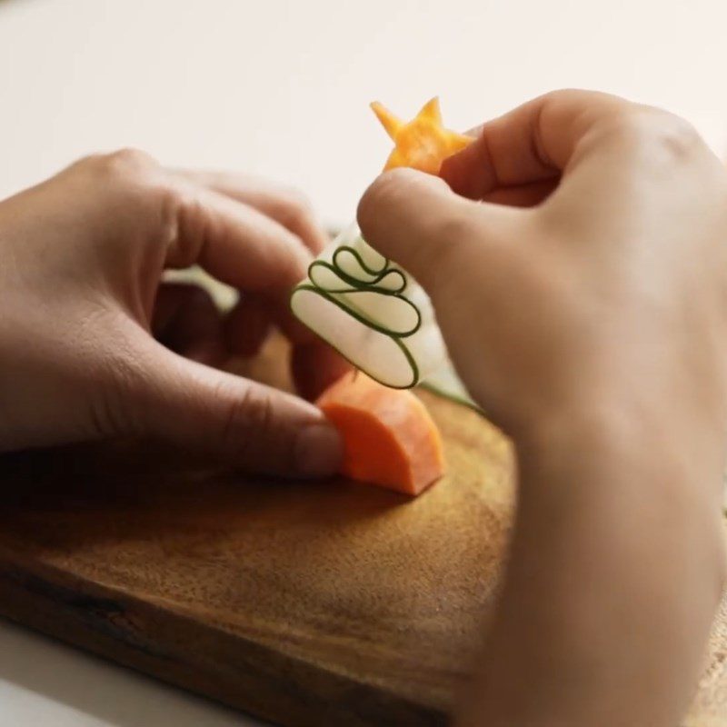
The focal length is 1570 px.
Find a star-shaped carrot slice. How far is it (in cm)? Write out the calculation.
Position in the image: (420, 138)
Endpoints: (371, 107), (460, 150)
Apparent span = √((460 − 371)² + (150 − 107)²) = 99 px
Physical span ≈ 2.9 cm
Depth = focal length × physical span ÷ apparent span = 1570 × 2.9 ÷ 99 = 46.0 cm
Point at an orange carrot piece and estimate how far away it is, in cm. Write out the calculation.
Position in the image: (383, 434)
Endpoints: (333, 383), (432, 483)
Apparent span = √((432 − 333)² + (483 − 383)²) = 141 px
Physical span ≈ 4.4 cm
Depth = focal length × physical span ÷ apparent span = 1570 × 4.4 ÷ 141 = 49.0 cm
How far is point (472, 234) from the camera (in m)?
0.388
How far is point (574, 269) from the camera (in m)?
0.368
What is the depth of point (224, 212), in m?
0.529
